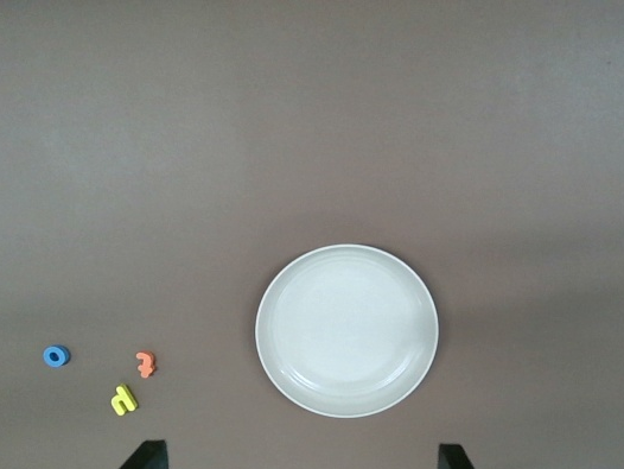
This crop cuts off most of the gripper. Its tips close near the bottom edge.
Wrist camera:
Looking down the gripper's axis, the fingertips are behind the beige plate at 346,331 by 35.4 centimetres.
